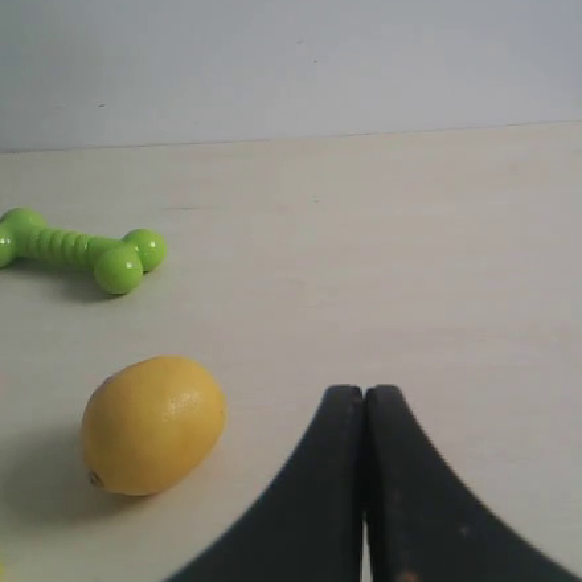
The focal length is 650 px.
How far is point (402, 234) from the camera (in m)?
0.52
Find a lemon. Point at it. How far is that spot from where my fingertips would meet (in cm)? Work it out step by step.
Where the fingertips would meet: at (366, 435), depth ≈ 12.0 cm
Lemon: at (152, 422), depth ≈ 28.6 cm
Ahead = object depth − fingertip depth = 28.6 − 12.0 = 16.6 cm
Right of the fingertips ≈ -9.1 cm
Down from the fingertips ≈ 4.1 cm
Distance = √(ahead² + right² + down²) = √(16.6² + (-9.1)² + 4.1²) = 19.4 cm
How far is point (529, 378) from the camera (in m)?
0.39
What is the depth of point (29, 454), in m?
0.33
